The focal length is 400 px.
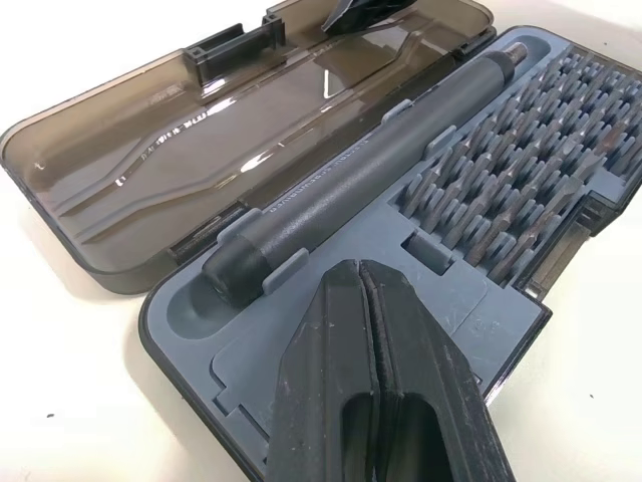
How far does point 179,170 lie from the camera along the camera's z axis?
141 millimetres

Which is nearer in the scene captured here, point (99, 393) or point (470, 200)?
point (99, 393)

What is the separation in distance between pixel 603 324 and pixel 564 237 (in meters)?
0.028

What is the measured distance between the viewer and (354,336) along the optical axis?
66 mm

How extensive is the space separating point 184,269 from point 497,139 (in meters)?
0.112

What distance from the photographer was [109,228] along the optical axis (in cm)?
12.7

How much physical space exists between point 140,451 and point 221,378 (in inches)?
1.00

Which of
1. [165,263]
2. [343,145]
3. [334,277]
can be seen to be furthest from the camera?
[343,145]

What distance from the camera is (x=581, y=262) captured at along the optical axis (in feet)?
0.401

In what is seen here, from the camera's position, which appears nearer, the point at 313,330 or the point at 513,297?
the point at 313,330

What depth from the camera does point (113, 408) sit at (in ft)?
0.321

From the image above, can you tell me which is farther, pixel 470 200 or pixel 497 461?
pixel 470 200

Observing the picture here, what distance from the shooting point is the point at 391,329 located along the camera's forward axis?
0.067m

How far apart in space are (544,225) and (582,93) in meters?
0.071

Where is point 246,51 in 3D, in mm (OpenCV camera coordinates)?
(-33, -88, 177)

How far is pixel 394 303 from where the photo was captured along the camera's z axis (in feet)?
0.245

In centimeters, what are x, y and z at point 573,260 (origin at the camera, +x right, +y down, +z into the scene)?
(7.9, 0.4, 12.2)

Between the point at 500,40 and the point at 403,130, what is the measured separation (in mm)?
77

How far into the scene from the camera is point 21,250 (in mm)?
122

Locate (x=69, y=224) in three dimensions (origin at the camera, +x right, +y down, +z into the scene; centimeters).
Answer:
(-8.1, -0.7, 12.7)

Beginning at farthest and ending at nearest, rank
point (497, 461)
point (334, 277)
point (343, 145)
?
point (343, 145) → point (334, 277) → point (497, 461)

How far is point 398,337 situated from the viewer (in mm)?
66

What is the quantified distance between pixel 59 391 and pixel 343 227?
0.286 ft
